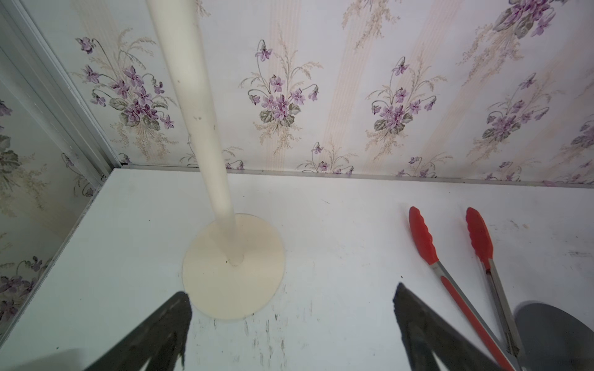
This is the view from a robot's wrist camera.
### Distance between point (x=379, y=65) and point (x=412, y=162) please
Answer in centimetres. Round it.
about 23 centimeters

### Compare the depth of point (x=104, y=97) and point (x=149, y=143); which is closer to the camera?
point (x=104, y=97)

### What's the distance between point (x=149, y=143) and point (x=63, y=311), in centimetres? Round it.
about 24 centimeters

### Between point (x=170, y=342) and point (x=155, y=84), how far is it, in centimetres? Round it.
about 33 centimeters

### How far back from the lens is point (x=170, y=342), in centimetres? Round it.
about 8 centimeters

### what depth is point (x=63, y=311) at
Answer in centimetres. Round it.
about 24 centimeters

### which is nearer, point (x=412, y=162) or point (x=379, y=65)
point (x=379, y=65)

